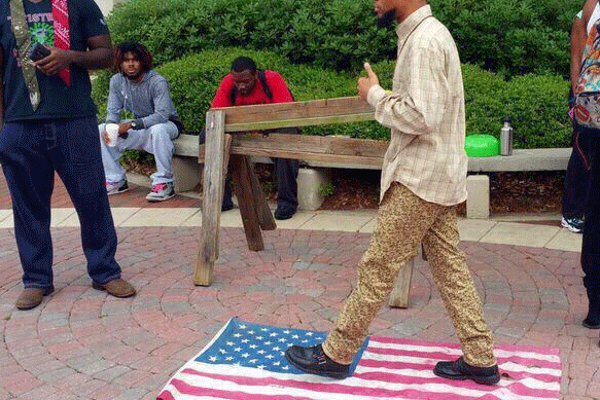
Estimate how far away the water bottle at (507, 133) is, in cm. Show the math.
Edge pixels: (506, 116), (506, 155)
True size ≈ 32.3 cm
Size in pixels = 155 - 116 = 39 px
Focal length ≈ 790 px
Depth = focal length · true size / size in pixels = 790 · 32.3 / 39 = 654.3 cm
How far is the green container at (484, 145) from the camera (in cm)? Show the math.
Edge pixels: (464, 145), (499, 145)
True size ≈ 28.4 cm
Size in pixels = 499 - 464 = 35 px
Depth = focal length · true size / size in pixels = 790 · 28.4 / 35 = 641.0 cm
